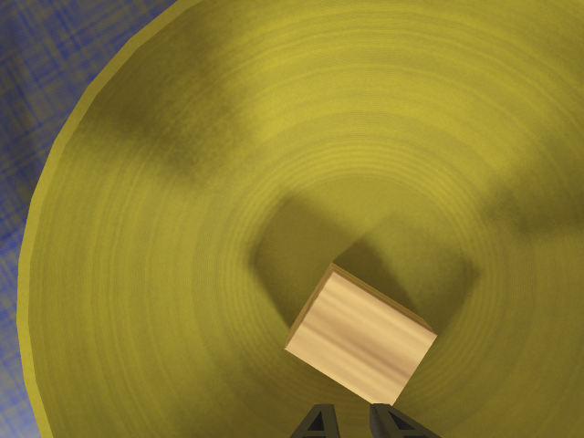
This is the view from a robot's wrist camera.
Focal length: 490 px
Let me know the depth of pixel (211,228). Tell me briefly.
Pixel (211,228) has a depth from the camera of 6.7 inches.
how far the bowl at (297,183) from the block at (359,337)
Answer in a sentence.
distance from the bowl at (297,183) to the block at (359,337) is roughly 2.2 inches
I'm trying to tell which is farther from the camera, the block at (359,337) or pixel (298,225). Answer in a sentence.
In this photo, of the block at (359,337) and pixel (298,225), the more distant one is pixel (298,225).
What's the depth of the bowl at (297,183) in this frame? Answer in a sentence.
The estimated depth of the bowl at (297,183) from the camera is 6.8 inches.
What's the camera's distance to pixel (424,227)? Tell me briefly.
From the lens, pixel (424,227) is about 6.8 inches away.
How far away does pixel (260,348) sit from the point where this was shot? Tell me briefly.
The z-distance from the camera to pixel (260,348) is 6.9 inches.
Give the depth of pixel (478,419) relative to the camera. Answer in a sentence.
From the look of it, pixel (478,419) is 6.4 inches from the camera.
